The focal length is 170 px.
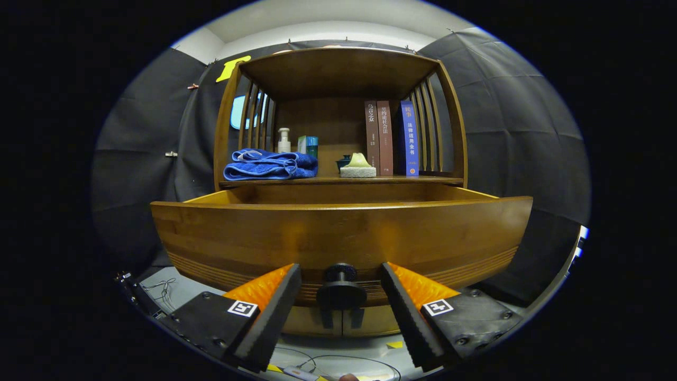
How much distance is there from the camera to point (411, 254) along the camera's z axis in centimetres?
12.9

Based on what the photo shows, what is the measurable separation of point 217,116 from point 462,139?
4.346 ft

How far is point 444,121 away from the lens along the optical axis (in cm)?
84.3

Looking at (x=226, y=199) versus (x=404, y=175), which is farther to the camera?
(x=404, y=175)

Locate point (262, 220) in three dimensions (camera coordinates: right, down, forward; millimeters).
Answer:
(-60, 20, 120)

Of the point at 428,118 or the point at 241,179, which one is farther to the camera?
the point at 428,118

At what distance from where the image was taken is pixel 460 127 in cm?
28.3

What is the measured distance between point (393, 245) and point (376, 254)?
0.053ft

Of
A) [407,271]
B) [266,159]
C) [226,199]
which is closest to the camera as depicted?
[407,271]

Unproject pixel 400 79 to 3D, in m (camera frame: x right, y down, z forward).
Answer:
(0.186, -0.440, 0.410)

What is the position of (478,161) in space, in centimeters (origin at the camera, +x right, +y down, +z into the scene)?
(71.7, -21.7, 68.5)

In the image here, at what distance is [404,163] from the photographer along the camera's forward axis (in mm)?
485

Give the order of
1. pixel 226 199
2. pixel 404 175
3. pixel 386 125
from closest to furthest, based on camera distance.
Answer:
1. pixel 226 199
2. pixel 404 175
3. pixel 386 125

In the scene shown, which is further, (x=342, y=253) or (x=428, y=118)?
(x=428, y=118)

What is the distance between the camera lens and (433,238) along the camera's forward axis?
0.127m

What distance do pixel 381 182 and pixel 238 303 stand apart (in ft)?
0.974

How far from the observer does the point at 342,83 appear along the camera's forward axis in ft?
1.533

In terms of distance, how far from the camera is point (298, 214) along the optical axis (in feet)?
0.394

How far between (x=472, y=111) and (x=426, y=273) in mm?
1041

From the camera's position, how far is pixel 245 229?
0.398 feet

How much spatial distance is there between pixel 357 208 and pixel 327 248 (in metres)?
0.042

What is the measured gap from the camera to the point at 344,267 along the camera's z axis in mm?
123

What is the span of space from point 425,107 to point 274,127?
549 mm
